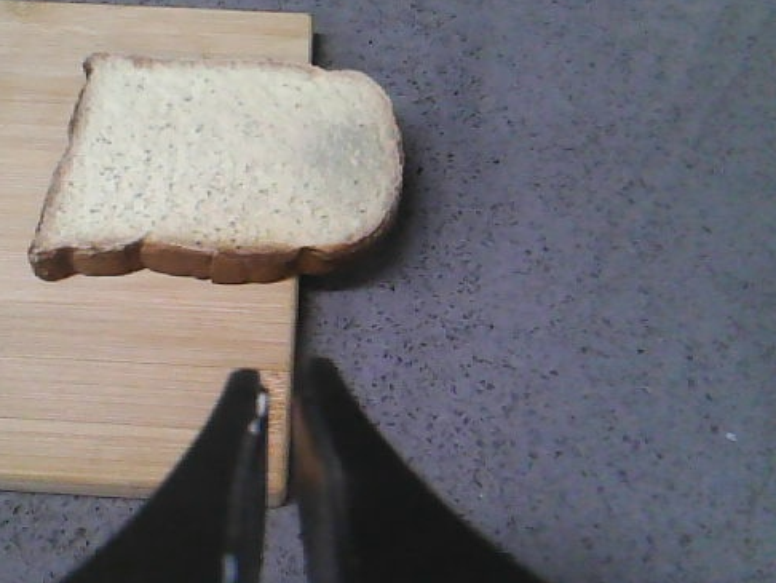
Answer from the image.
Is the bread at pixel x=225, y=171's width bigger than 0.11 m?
yes

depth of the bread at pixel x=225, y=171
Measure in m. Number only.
0.313

